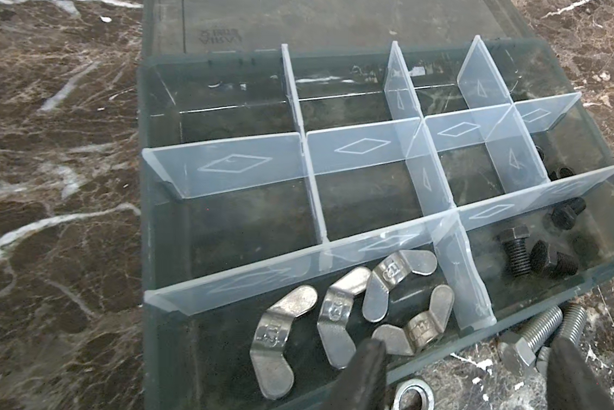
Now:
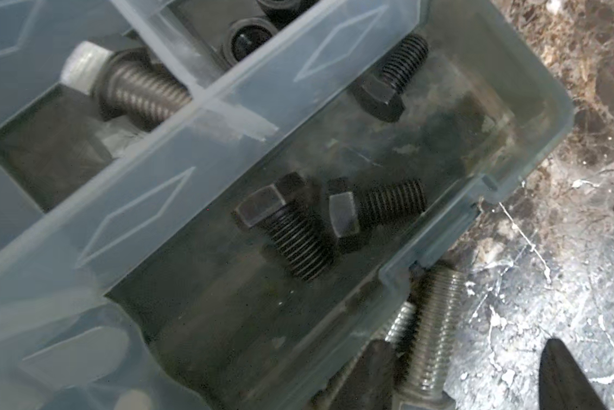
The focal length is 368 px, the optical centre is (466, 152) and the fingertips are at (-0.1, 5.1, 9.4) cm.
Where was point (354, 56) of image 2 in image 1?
[555, 196]
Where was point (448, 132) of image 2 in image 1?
[584, 247]
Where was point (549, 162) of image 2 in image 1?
out of view
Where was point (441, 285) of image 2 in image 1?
[575, 310]
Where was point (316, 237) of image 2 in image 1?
[529, 259]
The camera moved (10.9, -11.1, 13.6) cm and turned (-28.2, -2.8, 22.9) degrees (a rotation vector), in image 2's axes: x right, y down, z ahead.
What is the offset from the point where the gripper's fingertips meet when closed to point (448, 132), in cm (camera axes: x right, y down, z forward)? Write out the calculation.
In image 1: (584, 247)
Lens distortion: small
With the camera's turn undone = (584, 247) rotated by (28.2, 2.8, -22.9) degrees = (599, 6)
Parallax in x = 599 - 448 = 151 px
Pixels from centre = 599 - 466 = 133 px
Depth = (focal length * move right - pixels from centre * move ahead) / parallax = (368 * 10.9 - 133 * 13.6) / 151 = (4011.2 - 1808.8) / 151 = 2202.4 / 151 = 14.6 cm
Right of the camera = (x - centre x) * depth / focal length = (448 - 466) * 14.6 / 368 = -0.7 cm
Down from the camera = (y - centre y) * depth / focal length = (132 - 152) * 14.6 / 368 = -0.8 cm
From the fingertips = (right, down, depth) - fingertips = (-0.7, -0.8, 14.6) - (-0.1, 5.1, 9.4) = (-0.6, -5.9, 5.2) cm
Would the fingertips close on that exact spot? no
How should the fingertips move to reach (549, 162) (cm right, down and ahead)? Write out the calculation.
In image 1: out of view, so can't triangulate
Estimated depth: about 15.8 cm
Right of the camera = (x - centre x) * depth / focal length = (549 - 466) * 15.8 / 368 = 3.6 cm
Down from the camera = (y - centre y) * depth / focal length = (162 - 152) * 15.8 / 368 = 0.4 cm
From the fingertips = (right, down, depth) - fingertips = (3.6, 0.4, 15.8) - (-0.1, 5.1, 9.4) = (3.7, -4.7, 6.4) cm
Would the fingertips close on that exact spot? no
